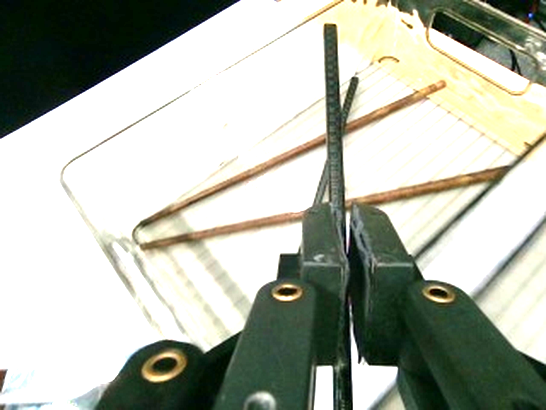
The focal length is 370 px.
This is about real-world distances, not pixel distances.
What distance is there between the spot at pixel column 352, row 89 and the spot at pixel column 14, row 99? 304 mm
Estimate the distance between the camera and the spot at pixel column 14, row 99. 356 mm
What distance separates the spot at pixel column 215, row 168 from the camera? 274 mm
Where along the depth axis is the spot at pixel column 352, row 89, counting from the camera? 289 mm
